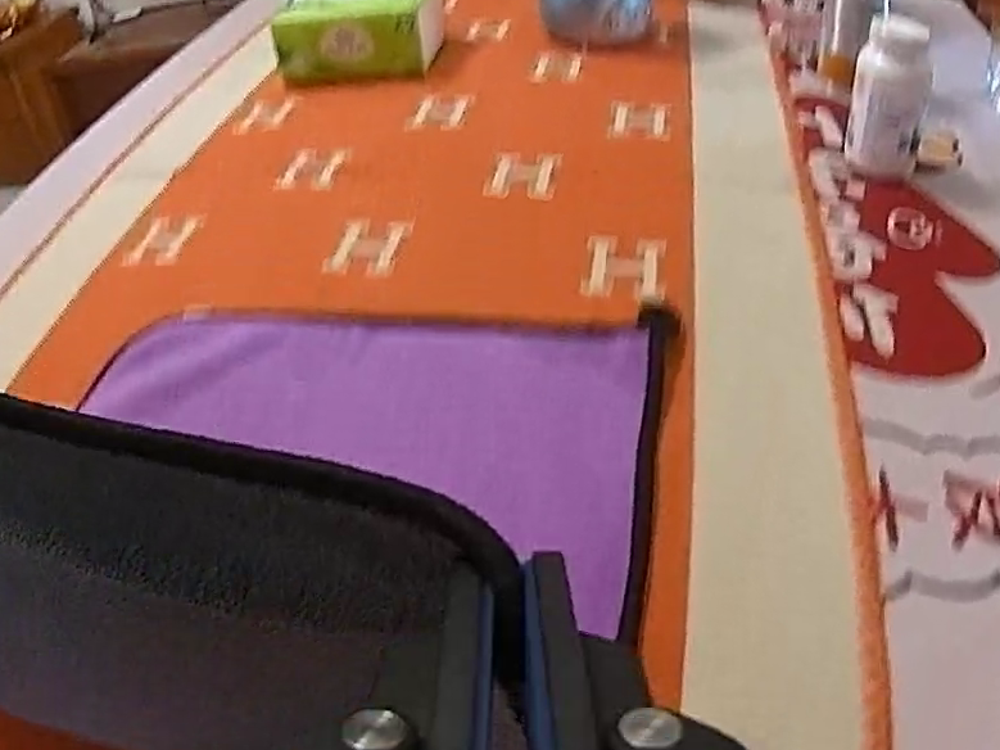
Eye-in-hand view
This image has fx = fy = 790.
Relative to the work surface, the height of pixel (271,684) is 123 mm.
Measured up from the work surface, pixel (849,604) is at 0 mm.
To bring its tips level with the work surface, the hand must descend 147 mm.
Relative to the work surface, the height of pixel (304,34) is 48 mm.
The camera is 263 mm above the work surface.
